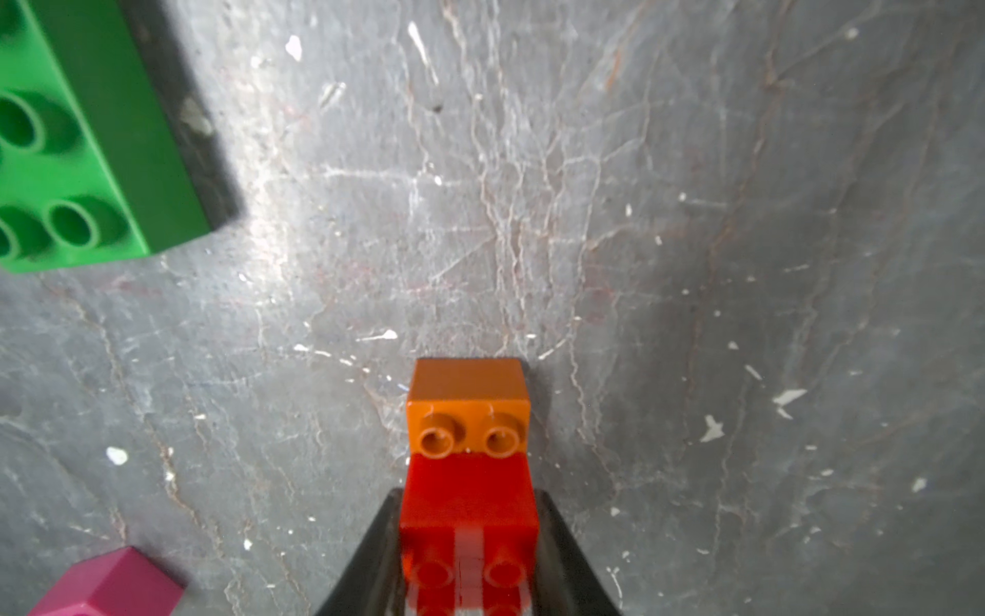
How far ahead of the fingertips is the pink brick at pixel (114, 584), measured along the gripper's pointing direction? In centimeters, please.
Close to 0.9 cm.
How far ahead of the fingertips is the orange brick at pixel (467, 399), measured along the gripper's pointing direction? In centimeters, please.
Close to 0.8 cm.
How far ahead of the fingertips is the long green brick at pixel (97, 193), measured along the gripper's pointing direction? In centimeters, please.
Close to 0.5 cm.
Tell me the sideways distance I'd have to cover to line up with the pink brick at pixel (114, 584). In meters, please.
Looks like 0.135 m left.
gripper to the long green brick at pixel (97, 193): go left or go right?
Left!
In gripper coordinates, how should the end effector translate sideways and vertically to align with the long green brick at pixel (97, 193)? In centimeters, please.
The gripper should go 7.3 cm left and 7.7 cm up.
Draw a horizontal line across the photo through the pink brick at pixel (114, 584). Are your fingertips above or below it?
The fingertips appear above the pink brick at pixel (114, 584) in the photo.
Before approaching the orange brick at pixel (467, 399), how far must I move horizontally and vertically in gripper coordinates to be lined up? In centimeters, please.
Aligning the claw with the orange brick at pixel (467, 399) in the gripper's frame takes 0.3 cm left and 2.9 cm up.
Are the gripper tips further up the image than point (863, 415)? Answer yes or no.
No.
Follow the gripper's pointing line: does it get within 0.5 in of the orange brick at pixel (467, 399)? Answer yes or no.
No.
